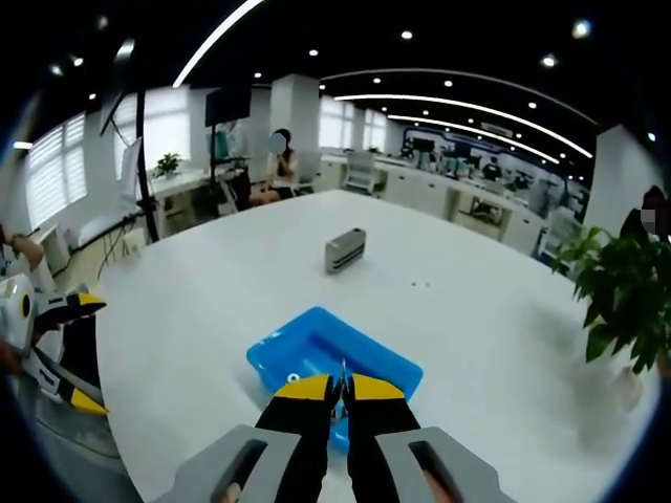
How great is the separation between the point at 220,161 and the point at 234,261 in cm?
149.3

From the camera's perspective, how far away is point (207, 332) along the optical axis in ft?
0.97

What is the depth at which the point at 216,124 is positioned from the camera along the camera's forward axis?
52.72 inches

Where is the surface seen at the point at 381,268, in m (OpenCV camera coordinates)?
(0.096, 0.000, 0.491)

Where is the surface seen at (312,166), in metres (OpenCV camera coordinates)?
(-0.268, -1.102, 2.194)

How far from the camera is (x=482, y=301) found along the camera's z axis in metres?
0.41

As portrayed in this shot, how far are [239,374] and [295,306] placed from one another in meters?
0.15

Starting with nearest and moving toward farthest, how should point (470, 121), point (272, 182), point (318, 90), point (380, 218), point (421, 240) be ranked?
1. point (421, 240)
2. point (380, 218)
3. point (272, 182)
4. point (318, 90)
5. point (470, 121)

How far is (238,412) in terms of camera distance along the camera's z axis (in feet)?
0.66

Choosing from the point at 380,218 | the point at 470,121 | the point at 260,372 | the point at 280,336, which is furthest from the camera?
the point at 470,121

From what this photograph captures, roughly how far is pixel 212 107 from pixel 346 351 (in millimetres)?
2065

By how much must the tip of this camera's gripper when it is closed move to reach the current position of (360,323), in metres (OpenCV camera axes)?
(0.031, 0.025, 0.221)

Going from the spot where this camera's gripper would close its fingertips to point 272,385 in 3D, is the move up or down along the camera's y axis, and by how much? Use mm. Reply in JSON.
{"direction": "down", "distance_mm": 60}

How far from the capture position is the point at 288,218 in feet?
2.41

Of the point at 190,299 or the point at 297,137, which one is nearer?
the point at 190,299

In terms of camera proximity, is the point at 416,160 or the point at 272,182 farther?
the point at 416,160

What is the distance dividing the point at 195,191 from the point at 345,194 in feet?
6.45

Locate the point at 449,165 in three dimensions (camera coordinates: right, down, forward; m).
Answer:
(2.714, -2.535, 4.506)

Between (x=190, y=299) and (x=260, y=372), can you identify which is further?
(x=190, y=299)

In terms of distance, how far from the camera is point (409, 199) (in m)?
2.51

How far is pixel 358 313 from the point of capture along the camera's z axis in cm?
36.5

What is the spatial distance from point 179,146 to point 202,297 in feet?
14.60

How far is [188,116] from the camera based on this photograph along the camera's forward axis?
2738 millimetres

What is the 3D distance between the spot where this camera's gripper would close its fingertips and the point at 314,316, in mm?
170

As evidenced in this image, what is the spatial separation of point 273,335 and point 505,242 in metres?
2.58

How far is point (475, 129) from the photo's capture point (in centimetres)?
396.4

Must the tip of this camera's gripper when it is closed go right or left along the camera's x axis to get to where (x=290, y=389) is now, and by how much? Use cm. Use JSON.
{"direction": "left", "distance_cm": 2.4}
